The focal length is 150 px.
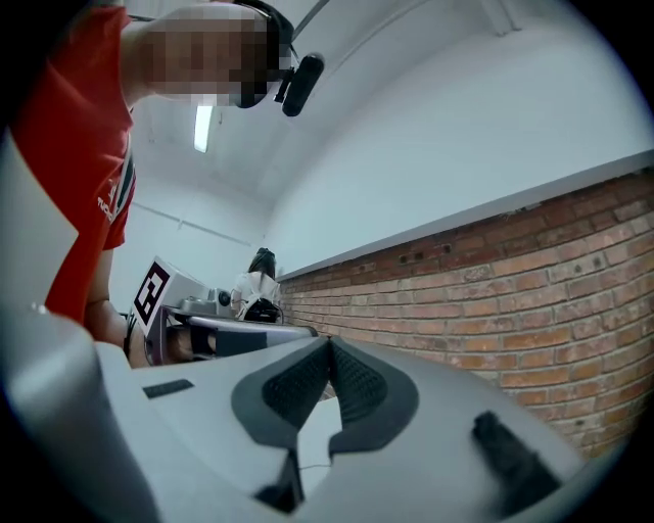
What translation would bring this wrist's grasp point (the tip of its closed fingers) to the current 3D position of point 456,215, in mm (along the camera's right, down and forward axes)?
(431, -208, 313)

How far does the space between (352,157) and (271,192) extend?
7.285 feet

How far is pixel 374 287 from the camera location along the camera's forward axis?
0.766 metres

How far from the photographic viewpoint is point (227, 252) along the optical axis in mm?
2371

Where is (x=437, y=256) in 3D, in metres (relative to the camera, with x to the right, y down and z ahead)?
(0.441, -0.018, 0.552)

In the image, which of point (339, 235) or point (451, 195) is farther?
point (339, 235)

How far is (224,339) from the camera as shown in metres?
0.095

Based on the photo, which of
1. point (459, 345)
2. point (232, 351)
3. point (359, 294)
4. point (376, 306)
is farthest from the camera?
point (359, 294)

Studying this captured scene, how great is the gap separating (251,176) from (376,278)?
9.585ft

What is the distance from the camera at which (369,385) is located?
6.4 centimetres

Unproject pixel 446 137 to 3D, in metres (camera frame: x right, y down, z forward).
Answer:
(0.514, -0.546, 0.470)

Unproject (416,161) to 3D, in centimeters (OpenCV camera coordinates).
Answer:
(39.9, -45.5, 57.9)

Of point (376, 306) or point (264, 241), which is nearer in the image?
point (376, 306)

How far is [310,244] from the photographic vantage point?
116.2 cm

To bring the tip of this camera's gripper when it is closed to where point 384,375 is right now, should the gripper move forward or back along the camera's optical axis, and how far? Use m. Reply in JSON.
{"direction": "back", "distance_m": 0.049}

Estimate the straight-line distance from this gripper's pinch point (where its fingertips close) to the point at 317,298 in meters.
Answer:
1.067

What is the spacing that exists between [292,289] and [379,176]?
1260 mm

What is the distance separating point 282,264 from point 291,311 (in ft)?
1.583

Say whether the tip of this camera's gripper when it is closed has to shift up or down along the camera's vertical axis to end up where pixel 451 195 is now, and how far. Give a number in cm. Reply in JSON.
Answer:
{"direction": "up", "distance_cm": 28.2}

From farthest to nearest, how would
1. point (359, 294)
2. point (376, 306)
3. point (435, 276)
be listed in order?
point (359, 294) → point (376, 306) → point (435, 276)

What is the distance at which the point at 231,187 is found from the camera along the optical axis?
100.34 inches

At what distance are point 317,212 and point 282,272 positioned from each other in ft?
2.204

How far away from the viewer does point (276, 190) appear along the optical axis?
2.709 metres

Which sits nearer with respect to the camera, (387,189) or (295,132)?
(387,189)

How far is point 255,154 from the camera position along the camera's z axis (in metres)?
2.072

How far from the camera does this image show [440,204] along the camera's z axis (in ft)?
1.504

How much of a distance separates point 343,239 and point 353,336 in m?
0.532
